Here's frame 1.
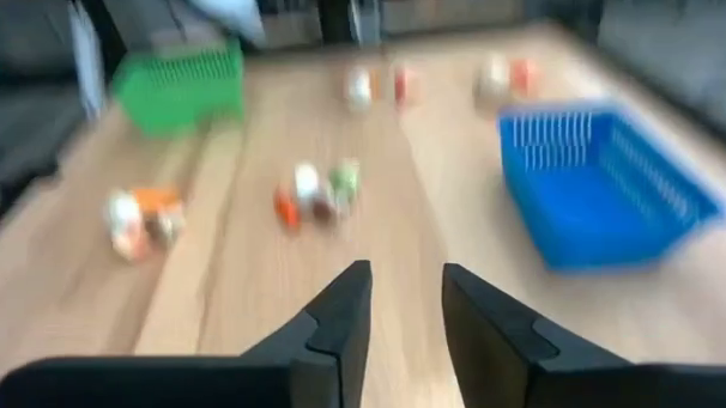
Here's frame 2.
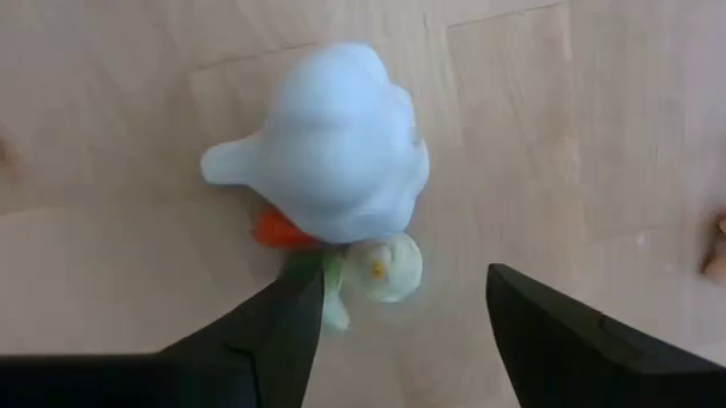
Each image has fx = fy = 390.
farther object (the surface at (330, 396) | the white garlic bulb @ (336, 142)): The surface at (330, 396).
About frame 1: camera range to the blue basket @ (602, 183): 346 mm.
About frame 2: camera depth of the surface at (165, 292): 153 mm.
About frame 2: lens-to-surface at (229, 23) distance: 133 mm.
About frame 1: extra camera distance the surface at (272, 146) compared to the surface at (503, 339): 383 mm.
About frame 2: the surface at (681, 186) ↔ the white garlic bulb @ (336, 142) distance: 162 mm.
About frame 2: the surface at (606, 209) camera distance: 164 mm.
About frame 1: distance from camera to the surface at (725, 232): 295 mm.
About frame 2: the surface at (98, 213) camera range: 143 mm.
